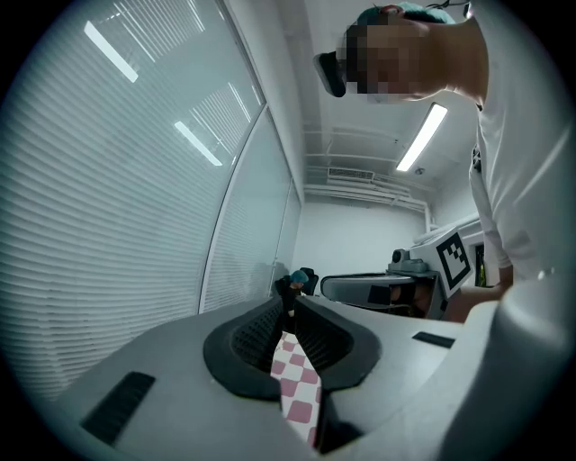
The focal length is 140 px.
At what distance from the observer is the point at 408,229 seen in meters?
2.584

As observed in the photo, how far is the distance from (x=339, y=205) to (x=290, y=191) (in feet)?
5.198

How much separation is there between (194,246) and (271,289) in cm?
129.6

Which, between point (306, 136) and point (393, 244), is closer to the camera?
point (306, 136)

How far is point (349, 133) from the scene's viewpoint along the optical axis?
1866 millimetres

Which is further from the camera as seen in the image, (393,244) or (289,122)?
(393,244)

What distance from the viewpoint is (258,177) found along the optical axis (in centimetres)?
101.8

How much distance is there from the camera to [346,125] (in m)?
1.854

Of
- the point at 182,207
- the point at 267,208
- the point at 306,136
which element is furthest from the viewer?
the point at 306,136

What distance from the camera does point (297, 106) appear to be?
1618 mm

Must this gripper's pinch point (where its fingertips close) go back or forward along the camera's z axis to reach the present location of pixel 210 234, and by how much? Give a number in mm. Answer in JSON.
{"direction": "forward", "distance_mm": 516}

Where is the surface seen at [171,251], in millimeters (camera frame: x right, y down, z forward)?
(-467, 86, 436)

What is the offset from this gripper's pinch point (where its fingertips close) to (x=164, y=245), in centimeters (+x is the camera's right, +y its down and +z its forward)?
(-48.0, 0.4, 29.4)

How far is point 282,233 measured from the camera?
5.948ft

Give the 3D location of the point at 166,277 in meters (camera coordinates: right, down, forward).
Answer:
(-0.487, 0.189, 0.411)

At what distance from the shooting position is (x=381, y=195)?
8.047 feet

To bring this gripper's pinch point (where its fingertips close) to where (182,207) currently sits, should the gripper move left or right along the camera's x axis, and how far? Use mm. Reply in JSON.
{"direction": "left", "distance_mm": 443}

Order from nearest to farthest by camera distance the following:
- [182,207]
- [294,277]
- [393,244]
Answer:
[182,207] → [294,277] → [393,244]

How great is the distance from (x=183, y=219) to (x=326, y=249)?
262.0cm

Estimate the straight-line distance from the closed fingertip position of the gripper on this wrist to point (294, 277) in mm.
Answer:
1783

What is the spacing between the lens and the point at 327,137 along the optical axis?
214.7 centimetres

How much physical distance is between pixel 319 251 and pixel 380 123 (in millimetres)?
2590

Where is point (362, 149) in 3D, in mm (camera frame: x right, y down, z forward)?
(1412, -1558, 2224)

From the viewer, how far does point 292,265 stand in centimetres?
273.9

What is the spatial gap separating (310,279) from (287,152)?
2159 millimetres

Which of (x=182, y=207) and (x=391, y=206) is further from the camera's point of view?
(x=391, y=206)

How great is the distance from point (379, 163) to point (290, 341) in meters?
3.284
